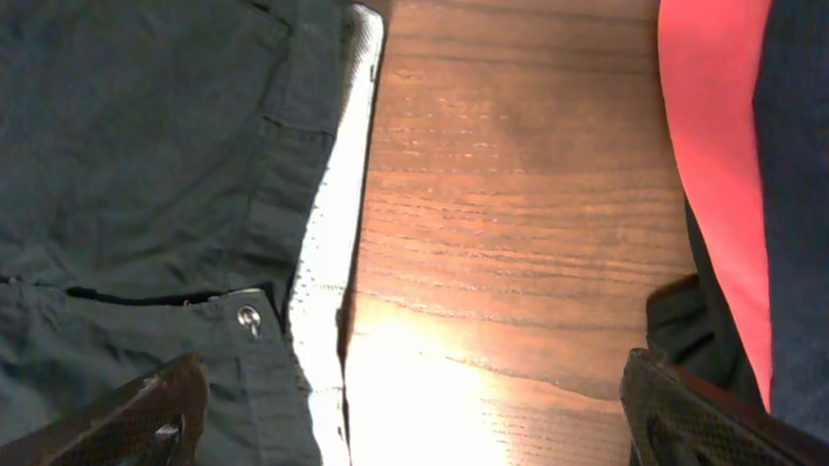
**If the robot turns its camera a little to the left, does the cloth located at [709, 27] move toward the middle of the view?
[1] no
[2] yes**
1

**Suppose the left side of the image were blacked out. Would the part of the cloth located at [709, 27] be hidden?
[1] no
[2] yes**
1

